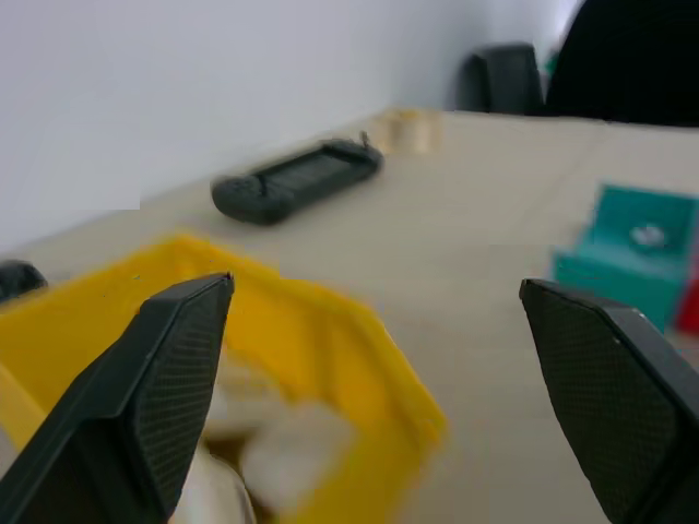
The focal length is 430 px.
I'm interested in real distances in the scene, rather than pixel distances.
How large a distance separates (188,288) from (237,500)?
0.130m

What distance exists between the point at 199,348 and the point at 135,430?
0.070 ft

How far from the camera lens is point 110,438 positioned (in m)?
0.055

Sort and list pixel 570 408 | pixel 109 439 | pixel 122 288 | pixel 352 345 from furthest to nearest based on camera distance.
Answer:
pixel 122 288 > pixel 352 345 > pixel 570 408 > pixel 109 439

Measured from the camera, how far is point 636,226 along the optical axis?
37.9cm

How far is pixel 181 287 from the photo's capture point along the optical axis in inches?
3.39

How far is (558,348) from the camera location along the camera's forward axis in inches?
3.33

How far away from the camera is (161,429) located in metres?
0.063

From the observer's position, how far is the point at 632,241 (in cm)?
37.7

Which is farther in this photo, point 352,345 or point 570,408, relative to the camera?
point 352,345

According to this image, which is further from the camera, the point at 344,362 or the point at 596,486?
the point at 344,362

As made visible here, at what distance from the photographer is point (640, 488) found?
0.202ft

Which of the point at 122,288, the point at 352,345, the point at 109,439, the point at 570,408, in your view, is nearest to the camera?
the point at 109,439

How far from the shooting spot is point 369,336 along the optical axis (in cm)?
18.2

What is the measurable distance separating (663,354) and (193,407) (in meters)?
0.075

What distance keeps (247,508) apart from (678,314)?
277 mm

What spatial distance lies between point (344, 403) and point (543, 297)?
14.4 centimetres

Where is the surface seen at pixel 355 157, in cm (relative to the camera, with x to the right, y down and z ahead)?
(0.9, -14.4, 57.8)

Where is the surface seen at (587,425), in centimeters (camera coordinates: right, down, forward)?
(4.1, 2.8, 7.4)

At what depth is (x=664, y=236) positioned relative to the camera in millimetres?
365

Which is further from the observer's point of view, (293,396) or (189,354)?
(293,396)

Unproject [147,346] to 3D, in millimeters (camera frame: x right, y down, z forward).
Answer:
(-30, 12, 63)
